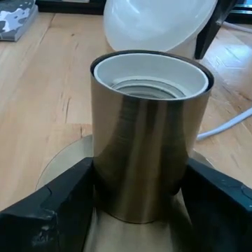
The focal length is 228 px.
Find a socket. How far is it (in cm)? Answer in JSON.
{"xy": [147, 133], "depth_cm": 7.4}
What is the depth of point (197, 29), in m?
0.16
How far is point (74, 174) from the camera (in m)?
0.08
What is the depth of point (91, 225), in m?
0.12
